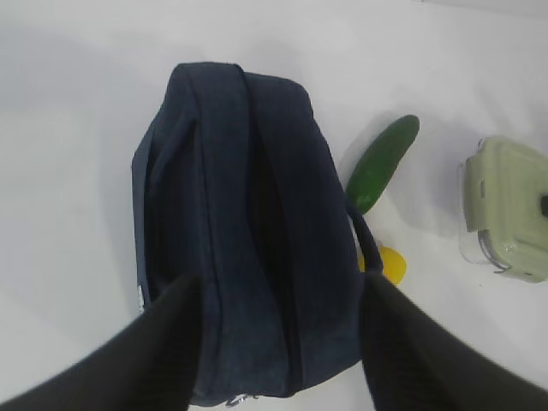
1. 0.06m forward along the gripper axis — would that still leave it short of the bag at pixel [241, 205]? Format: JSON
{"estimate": true}
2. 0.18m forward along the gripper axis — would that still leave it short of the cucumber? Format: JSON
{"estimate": true}
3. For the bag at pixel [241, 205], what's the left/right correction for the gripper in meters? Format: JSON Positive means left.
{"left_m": 0.022}
